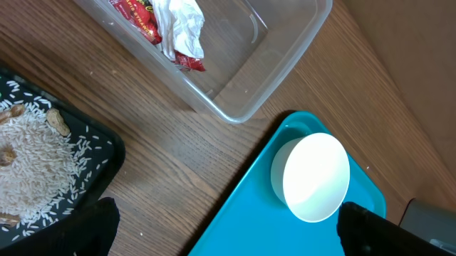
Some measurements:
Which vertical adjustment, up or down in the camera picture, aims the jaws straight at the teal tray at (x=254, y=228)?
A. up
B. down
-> B
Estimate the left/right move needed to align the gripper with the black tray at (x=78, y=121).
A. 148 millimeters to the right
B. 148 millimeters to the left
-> B
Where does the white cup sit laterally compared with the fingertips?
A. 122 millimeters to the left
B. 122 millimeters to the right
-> B
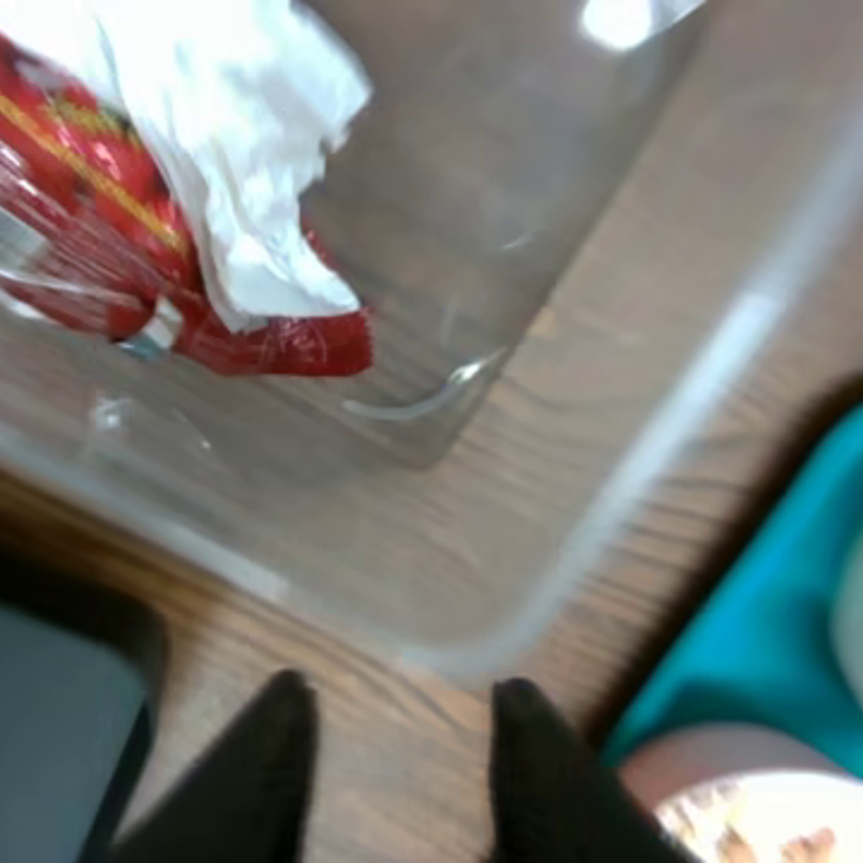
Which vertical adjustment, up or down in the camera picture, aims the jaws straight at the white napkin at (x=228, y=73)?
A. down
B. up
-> B
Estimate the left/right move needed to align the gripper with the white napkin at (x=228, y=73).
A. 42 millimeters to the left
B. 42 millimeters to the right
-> A
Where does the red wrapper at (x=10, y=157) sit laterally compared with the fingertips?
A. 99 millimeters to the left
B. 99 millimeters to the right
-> A
